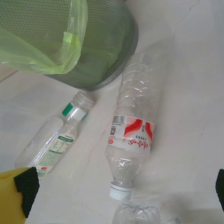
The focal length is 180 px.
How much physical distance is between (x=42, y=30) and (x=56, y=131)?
190mm

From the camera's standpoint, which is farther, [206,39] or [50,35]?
[206,39]

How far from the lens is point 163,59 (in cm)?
32.8

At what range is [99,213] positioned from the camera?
12.59 inches

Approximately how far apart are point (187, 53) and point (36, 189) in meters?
0.301

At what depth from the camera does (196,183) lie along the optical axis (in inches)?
9.63

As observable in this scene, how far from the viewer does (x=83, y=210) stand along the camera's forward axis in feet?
1.116

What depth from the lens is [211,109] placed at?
0.258 meters

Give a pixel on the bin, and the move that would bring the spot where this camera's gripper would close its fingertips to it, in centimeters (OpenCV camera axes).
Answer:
[109,49], offset (-1.2, -14.5, 23.2)

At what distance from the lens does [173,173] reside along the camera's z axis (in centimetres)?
26.6

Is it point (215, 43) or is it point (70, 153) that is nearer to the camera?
point (215, 43)

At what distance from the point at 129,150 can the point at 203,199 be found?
4.61 inches

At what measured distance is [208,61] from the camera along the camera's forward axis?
27.9cm

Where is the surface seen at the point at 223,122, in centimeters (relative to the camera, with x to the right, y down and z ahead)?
(15.6, 1.5, 24.5)

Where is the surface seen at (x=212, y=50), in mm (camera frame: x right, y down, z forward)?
(160, -98, 281)

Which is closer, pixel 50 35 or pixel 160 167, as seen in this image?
pixel 50 35

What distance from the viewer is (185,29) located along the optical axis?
1.047ft

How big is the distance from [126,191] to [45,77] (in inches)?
16.20
